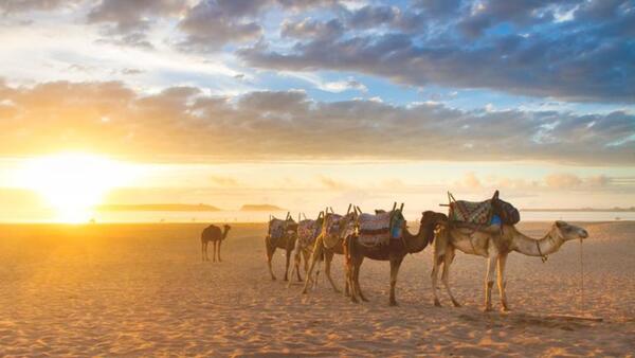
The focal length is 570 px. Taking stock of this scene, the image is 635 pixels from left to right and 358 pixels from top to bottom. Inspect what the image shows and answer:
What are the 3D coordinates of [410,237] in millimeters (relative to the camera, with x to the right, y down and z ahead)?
(2580, 1637, 15906)

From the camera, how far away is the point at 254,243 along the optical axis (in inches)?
1743

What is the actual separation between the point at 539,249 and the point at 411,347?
560 cm

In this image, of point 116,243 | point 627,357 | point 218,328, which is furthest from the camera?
point 116,243

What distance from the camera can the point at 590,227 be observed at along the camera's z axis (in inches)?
2140

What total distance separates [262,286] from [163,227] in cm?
5393

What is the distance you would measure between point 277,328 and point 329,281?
744 cm

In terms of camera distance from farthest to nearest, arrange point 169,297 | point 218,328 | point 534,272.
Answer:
point 534,272 > point 169,297 > point 218,328

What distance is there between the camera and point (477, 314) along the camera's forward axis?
542 inches

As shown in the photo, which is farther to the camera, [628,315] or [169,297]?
[169,297]

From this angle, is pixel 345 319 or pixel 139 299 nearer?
pixel 345 319

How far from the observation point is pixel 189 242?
47.0m

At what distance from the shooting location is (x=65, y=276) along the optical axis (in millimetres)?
22781

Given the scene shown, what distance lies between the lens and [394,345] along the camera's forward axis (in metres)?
10.4

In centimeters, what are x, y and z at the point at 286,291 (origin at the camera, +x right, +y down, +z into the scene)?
(-100, 361, 1830)

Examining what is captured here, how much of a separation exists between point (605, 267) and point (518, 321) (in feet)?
52.3

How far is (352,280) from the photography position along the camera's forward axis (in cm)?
1620

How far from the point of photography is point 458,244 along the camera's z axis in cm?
1543

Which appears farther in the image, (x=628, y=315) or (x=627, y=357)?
(x=628, y=315)

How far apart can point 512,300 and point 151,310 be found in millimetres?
10123

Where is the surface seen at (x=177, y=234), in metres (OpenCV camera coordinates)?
(-13.71, 5.43, 55.81)

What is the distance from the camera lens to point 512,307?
15273 millimetres

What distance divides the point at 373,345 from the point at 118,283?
1316 cm
